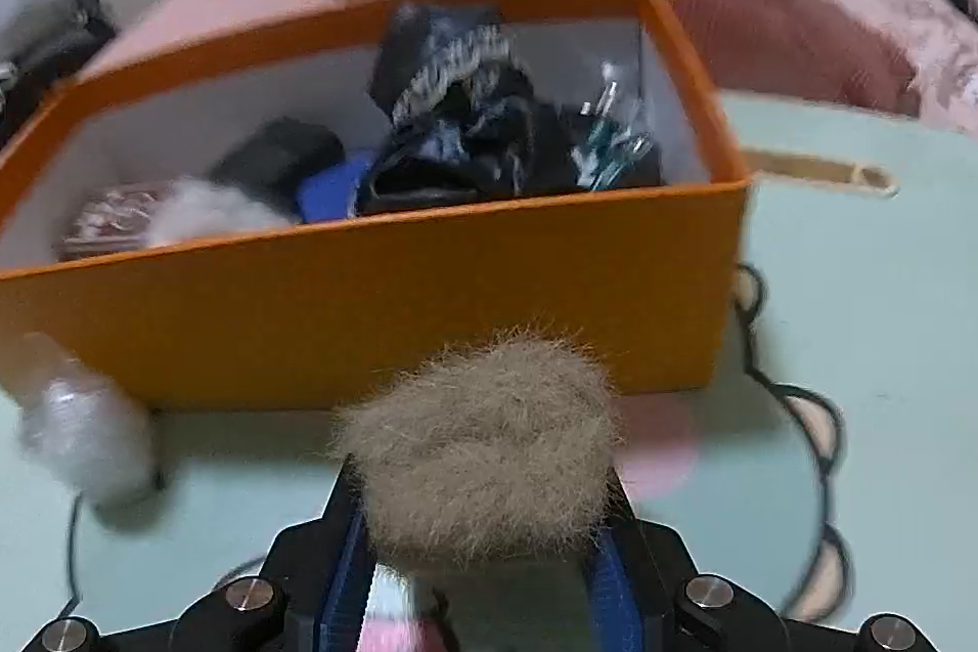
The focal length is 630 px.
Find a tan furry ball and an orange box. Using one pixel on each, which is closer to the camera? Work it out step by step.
Tan furry ball: pixel (484, 458), depth ≈ 9.5 cm
Orange box: pixel (313, 314), depth ≈ 13.4 cm
Comparison: 9.5 < 13.4
Closer: tan furry ball
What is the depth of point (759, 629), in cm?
6.6
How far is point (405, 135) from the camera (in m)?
0.161
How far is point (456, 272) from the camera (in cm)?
12.1
